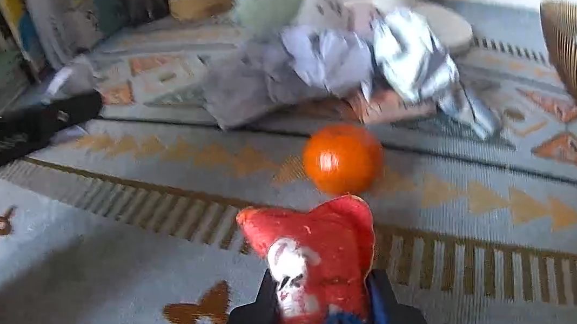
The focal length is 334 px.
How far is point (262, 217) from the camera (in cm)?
11.4
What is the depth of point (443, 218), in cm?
15.5
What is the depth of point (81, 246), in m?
0.151
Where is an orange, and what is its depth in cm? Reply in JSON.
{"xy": [342, 158], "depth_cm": 14.6}
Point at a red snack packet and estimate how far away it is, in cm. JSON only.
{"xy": [318, 308], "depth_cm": 9.1}
